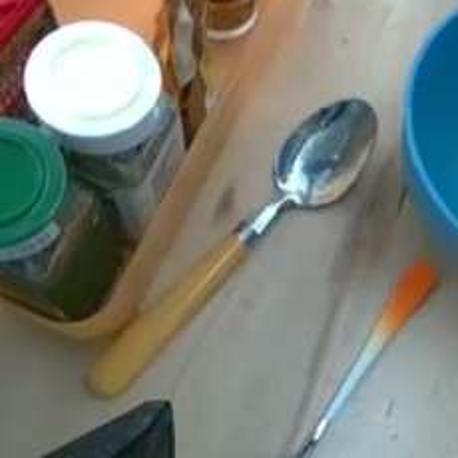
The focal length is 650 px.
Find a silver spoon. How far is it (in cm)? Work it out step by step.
Pixel: (325, 154)
Edge pixels: (123, 392), (369, 104)
Apparent size = √((369 - 123)² + (392 - 104)²) = 379 px
True size ≈ 18.3 cm
Depth = focal length × true size / apparent size = 650 × 18.3 / 379 = 31.4 cm
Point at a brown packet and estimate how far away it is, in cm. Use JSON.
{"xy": [180, 36], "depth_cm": 25.6}
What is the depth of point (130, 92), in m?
0.21
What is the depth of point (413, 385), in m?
0.31
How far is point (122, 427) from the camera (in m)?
0.09
